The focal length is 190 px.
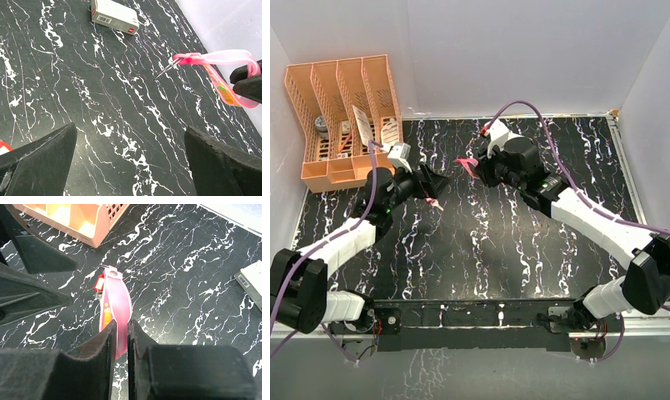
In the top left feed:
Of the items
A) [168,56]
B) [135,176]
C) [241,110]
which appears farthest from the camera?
[241,110]

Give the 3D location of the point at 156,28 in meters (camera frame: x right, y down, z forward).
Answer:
(0.076, -0.210, 0.590)

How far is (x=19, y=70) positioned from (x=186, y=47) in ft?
1.64

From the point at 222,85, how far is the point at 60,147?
0.434 feet

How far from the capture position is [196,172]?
0.12 meters

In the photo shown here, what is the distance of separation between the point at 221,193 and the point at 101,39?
41.0cm

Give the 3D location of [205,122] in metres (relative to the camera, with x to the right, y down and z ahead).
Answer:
(0.200, 0.065, 0.514)

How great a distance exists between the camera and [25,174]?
7.8cm

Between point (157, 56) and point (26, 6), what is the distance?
31.7 centimetres

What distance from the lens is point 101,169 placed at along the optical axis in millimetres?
306

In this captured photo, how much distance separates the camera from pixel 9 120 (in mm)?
267

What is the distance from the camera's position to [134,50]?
19.06 inches

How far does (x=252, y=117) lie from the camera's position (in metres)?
0.67

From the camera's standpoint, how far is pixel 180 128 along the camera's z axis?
0.45 metres

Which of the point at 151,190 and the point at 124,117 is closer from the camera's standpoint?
the point at 151,190

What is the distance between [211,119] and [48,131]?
0.43 meters

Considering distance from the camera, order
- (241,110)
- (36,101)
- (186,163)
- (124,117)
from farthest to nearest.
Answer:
(241,110), (186,163), (124,117), (36,101)

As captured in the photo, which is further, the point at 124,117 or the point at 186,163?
the point at 186,163

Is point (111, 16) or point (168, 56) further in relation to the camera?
point (168, 56)

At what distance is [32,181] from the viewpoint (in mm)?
84

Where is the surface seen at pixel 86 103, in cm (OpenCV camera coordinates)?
(-7.8, 1.0, 34.6)

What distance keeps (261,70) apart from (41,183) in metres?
0.19

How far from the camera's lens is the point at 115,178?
0.31 metres
